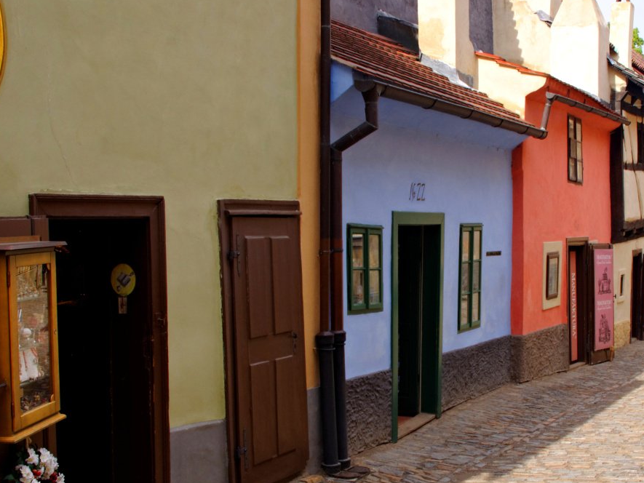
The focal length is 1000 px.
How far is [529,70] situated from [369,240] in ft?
16.8

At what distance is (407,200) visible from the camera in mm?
10982

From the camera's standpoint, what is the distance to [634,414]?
1216 centimetres

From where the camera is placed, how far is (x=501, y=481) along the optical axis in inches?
355

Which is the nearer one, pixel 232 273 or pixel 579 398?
pixel 232 273

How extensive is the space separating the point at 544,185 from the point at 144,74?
9.57 metres

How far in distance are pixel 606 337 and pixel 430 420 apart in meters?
7.33

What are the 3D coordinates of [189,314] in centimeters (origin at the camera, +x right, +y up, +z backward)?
(-95, -53, -740)

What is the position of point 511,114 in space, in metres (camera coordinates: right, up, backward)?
(2.63, 1.76, -13.78)

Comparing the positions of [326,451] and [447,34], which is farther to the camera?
[447,34]

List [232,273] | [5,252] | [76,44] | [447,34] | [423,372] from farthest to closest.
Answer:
[447,34]
[423,372]
[232,273]
[76,44]
[5,252]

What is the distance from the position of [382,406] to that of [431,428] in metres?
1.30

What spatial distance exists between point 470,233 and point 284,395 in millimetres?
5112

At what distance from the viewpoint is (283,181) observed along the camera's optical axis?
8.49m

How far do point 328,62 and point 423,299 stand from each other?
3.89m

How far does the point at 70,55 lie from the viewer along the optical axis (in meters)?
6.29

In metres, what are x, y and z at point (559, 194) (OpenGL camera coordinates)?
(3.86, 0.77, -16.04)

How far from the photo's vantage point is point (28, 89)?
5980 mm

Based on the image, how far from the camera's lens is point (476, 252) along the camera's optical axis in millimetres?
12973

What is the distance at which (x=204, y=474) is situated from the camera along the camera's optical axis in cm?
750

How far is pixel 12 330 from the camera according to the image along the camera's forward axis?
203 inches

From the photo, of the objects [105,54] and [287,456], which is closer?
[105,54]

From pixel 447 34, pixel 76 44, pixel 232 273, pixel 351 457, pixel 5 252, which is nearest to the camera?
pixel 5 252
